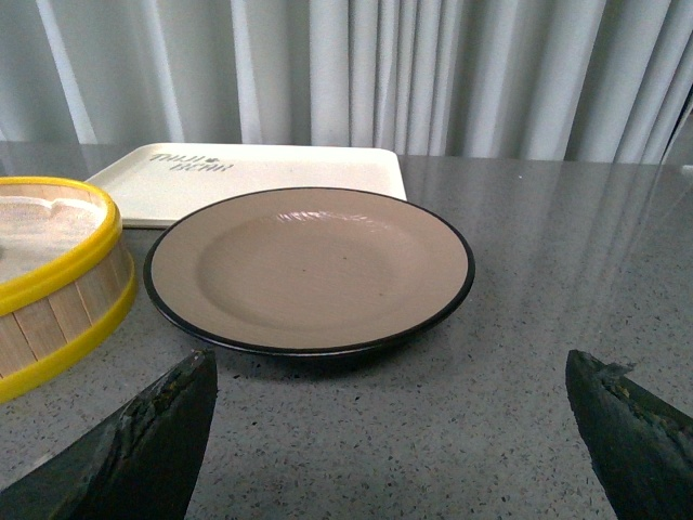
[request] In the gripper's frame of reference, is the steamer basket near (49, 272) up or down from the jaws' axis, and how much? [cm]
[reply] 5.3 cm down
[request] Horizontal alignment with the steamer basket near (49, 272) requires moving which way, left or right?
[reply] Left
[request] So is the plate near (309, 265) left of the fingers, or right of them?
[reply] Left
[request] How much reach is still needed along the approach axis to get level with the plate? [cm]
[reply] 21.7 cm
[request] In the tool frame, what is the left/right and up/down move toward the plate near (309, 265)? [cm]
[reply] 3.8 cm left and 10.0 cm down
